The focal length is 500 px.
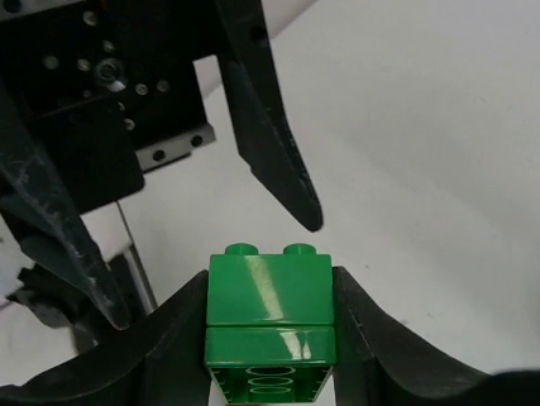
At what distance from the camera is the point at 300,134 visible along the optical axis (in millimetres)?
641

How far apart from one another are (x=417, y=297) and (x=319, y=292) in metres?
0.331

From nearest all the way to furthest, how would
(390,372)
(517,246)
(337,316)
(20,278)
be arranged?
(390,372) → (337,316) → (517,246) → (20,278)

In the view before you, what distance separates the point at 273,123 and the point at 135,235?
1.800ft

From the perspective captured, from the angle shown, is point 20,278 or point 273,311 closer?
point 273,311

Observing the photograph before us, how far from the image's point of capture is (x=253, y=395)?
0.149 metres

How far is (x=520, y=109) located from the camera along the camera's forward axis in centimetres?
48.2

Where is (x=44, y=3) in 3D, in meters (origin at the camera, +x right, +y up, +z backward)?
(-0.083, 0.074, -0.190)

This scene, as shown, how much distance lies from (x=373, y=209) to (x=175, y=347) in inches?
17.20

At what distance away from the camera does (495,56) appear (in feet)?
1.768

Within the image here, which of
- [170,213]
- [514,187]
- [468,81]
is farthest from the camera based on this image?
[170,213]

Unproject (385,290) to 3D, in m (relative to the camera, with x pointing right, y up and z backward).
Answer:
(0.105, -0.080, -0.450)

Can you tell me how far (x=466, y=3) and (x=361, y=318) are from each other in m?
0.622

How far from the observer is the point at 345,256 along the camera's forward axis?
496 mm

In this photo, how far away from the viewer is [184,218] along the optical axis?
0.670 meters

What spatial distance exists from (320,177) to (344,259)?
0.120m

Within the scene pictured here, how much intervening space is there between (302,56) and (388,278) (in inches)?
16.05

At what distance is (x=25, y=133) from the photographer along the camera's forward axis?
172 mm

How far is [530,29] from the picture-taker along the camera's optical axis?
0.533 m

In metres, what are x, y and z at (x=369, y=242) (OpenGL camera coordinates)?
(0.099, -0.039, -0.490)

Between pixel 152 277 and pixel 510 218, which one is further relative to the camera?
pixel 152 277

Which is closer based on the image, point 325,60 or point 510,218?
point 510,218

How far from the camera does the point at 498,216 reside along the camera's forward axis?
1.411ft
